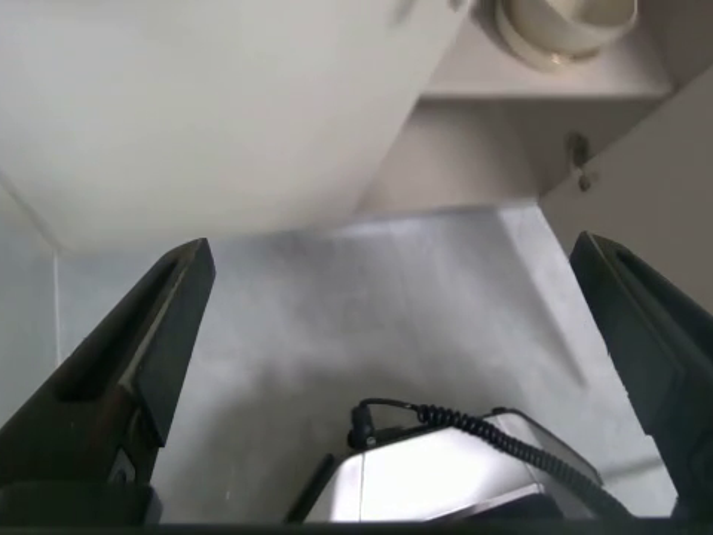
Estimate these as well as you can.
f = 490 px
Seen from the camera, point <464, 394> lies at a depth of 83 cm.
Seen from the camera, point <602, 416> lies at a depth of 89 cm.
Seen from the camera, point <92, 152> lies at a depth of 44 cm.
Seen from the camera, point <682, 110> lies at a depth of 60 cm.
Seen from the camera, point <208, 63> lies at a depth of 37 cm.
